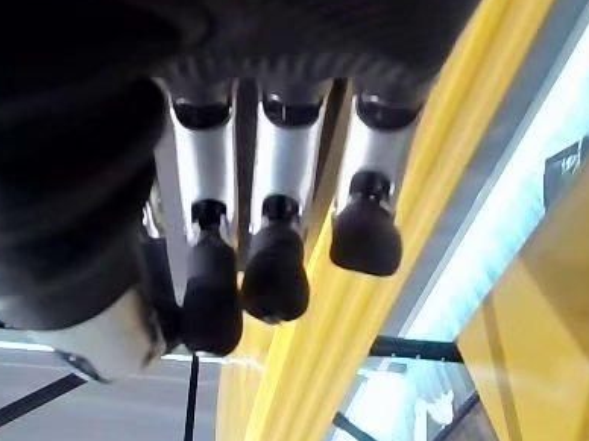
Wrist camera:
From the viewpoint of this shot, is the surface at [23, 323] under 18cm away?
yep
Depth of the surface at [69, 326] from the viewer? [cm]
7.7cm.
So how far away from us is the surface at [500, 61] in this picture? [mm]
It's roughly 200mm from the lens.
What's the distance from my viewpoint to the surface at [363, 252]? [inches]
Roughly 4.6in from the viewpoint.
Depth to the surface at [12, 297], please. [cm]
Approximately 6.9cm.
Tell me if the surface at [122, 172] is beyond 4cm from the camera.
yep
